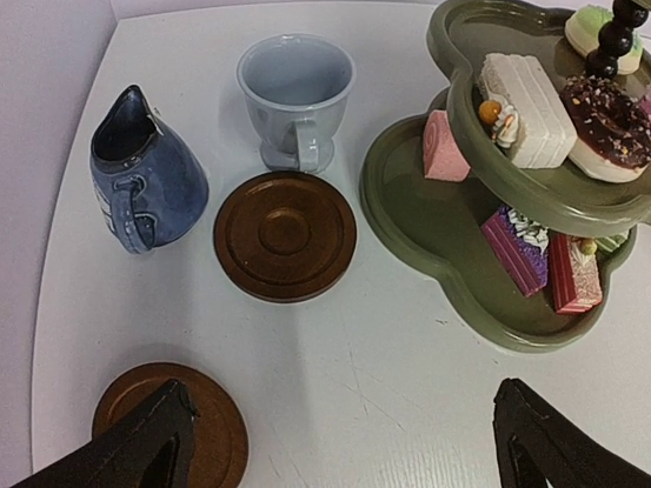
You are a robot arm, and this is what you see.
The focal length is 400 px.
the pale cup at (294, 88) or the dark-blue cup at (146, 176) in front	the dark-blue cup
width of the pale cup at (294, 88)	7.0 cm
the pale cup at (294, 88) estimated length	11.1 cm
